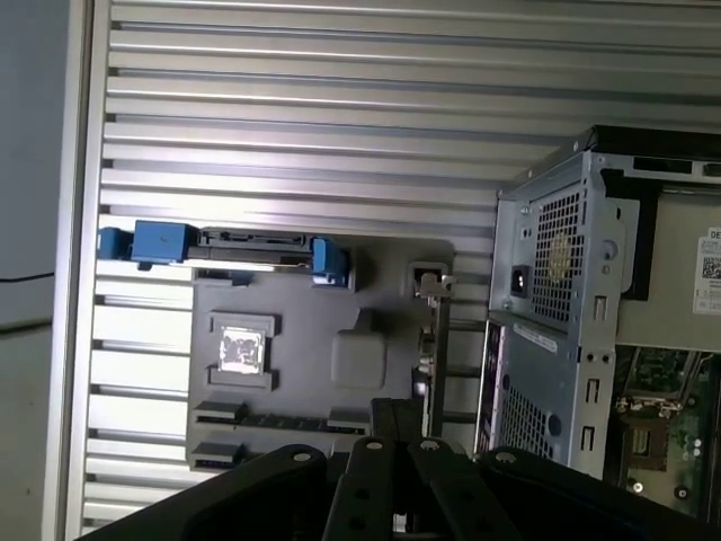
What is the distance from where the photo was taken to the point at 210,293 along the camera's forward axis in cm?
37.4

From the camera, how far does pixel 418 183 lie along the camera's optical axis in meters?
0.373

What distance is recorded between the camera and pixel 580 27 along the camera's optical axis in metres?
0.365

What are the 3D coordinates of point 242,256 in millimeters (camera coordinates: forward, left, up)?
(225, 60, 10)

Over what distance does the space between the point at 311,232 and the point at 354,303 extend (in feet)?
0.232

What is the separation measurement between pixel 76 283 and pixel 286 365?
20.4cm

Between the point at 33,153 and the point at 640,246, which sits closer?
the point at 640,246

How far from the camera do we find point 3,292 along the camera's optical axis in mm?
1225

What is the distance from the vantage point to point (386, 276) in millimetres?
369

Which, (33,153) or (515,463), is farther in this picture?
(33,153)

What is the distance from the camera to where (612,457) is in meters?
0.220

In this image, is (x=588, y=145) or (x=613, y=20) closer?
(x=588, y=145)

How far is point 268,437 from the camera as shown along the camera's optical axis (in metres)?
0.371

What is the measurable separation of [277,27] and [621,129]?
0.971ft

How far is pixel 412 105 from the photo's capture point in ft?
1.222

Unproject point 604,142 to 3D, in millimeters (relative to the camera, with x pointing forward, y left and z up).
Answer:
(202, -111, 61)

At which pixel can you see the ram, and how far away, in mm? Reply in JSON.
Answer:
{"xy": [283, 420], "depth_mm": 364}

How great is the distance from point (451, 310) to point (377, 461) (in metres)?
0.279
